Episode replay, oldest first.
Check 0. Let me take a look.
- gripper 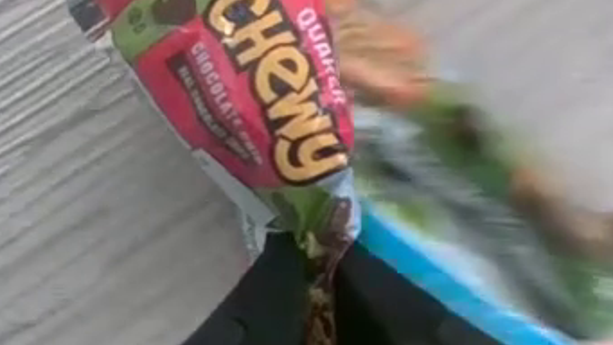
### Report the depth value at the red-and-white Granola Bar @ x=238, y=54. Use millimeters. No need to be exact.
88 millimetres

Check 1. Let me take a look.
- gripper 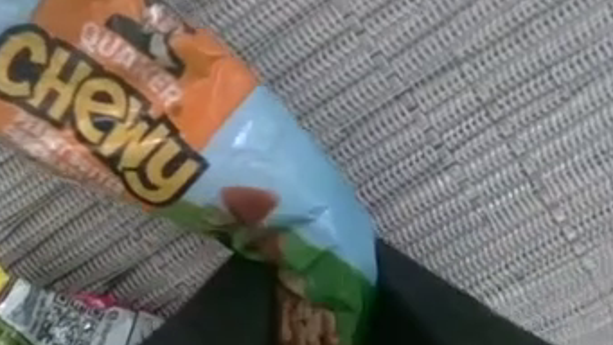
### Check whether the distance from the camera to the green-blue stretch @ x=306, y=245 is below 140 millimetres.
yes

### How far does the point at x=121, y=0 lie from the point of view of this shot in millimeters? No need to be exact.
72 millimetres

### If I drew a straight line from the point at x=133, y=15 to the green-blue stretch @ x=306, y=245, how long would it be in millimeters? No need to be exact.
38 millimetres

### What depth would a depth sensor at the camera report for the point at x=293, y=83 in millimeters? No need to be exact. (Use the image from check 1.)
92 millimetres

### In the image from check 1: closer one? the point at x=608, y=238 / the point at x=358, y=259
the point at x=358, y=259

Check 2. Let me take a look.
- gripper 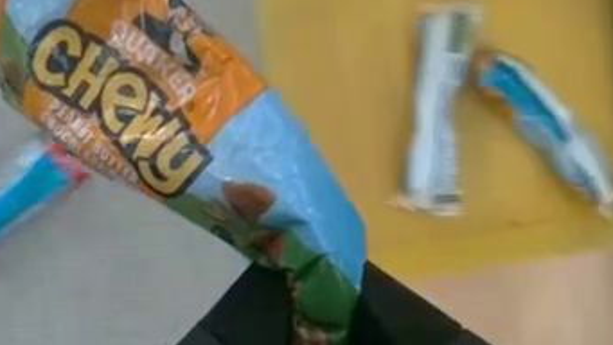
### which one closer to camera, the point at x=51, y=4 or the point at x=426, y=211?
the point at x=51, y=4

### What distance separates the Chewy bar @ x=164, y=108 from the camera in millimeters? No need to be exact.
84 millimetres

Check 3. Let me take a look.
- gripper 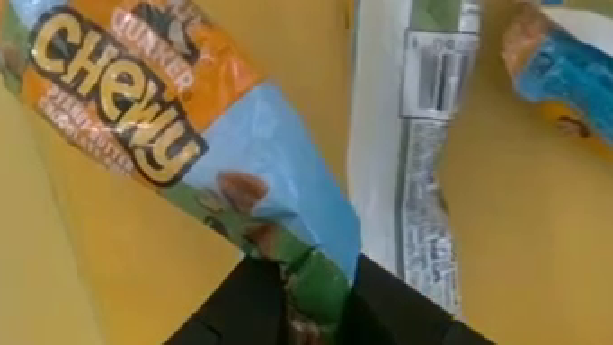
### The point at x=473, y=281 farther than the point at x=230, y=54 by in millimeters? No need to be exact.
83 millimetres

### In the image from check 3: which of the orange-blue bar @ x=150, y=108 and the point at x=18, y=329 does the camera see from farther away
the point at x=18, y=329

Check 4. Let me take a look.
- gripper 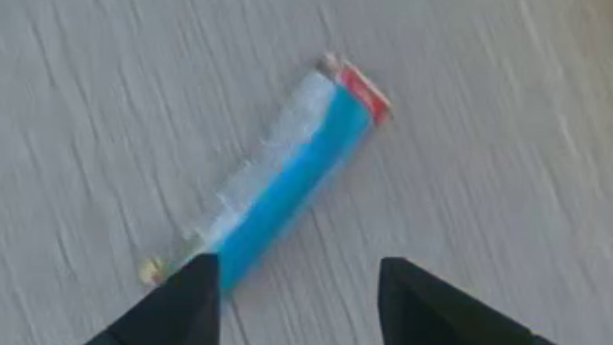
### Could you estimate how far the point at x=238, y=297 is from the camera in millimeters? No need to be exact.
260 millimetres

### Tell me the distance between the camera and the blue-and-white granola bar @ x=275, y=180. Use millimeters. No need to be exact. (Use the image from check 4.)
235 millimetres

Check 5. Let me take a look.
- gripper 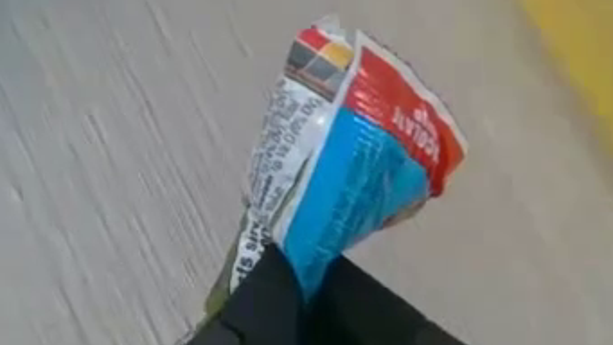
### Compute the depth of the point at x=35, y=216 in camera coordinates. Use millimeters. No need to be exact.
260 millimetres

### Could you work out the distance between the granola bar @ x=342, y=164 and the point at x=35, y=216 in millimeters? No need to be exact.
216 millimetres

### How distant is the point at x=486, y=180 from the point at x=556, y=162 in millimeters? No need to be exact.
32 millimetres

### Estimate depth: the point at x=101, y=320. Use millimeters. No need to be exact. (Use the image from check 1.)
92 millimetres

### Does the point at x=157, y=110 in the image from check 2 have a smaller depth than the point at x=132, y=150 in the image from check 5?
yes

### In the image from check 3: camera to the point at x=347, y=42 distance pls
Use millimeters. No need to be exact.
153 millimetres

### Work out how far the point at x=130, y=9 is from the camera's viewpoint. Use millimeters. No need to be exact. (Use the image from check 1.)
72 millimetres

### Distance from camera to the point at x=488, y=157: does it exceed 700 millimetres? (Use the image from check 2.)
no

